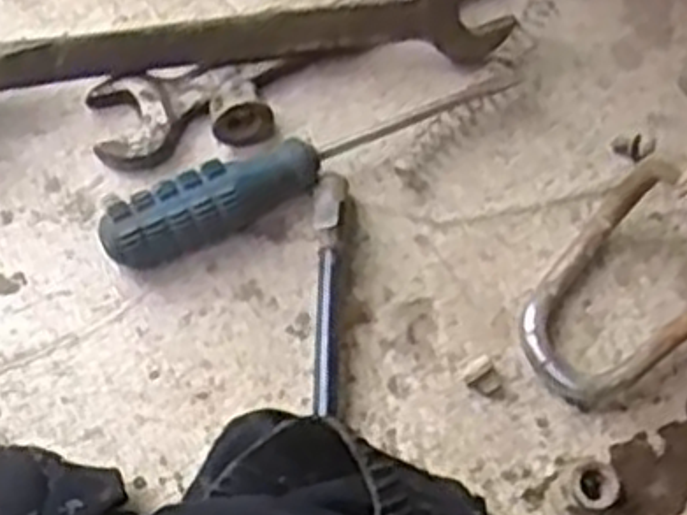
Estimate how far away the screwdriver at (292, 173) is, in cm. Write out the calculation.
Edges: (103, 246), (512, 76)
Real size across the view: about 18.9 cm
Apparent size = sqrt((512 - 103)^2 + (246 - 76)^2) = 443 px
Focal length: about 1190 px
Depth = focal length * real size / apparent size = 1190 * 18.9 / 443 = 50.8 cm
